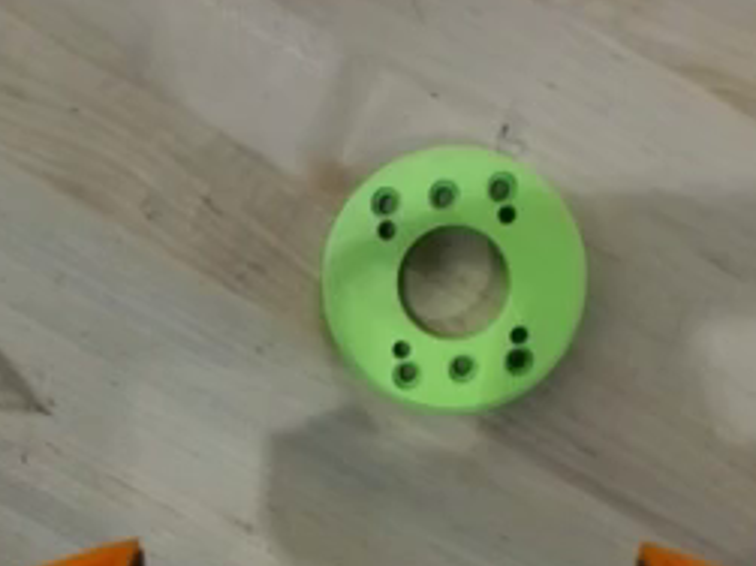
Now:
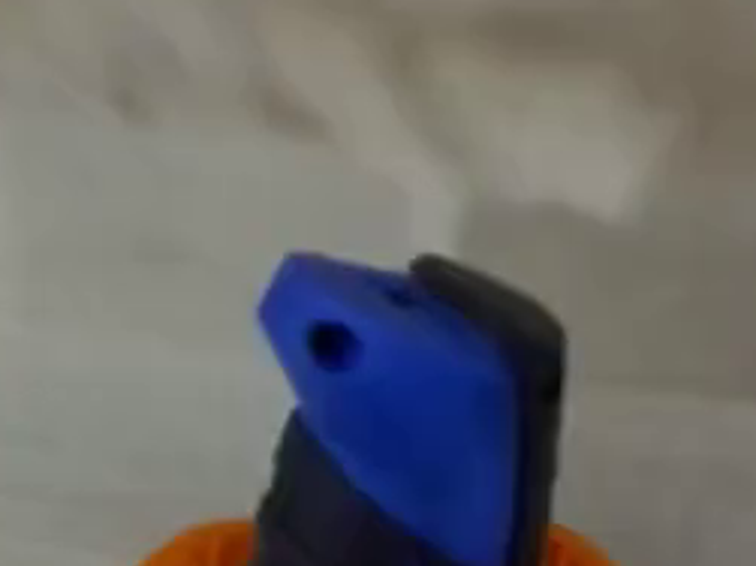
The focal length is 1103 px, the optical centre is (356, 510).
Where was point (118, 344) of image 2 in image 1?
out of view
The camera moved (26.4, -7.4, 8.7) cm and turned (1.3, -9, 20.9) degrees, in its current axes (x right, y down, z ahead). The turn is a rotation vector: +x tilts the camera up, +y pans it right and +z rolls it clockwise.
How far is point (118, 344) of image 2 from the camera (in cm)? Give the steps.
In image 1: out of view, so can't triangulate
Depth by eye ≈ 26.7 cm
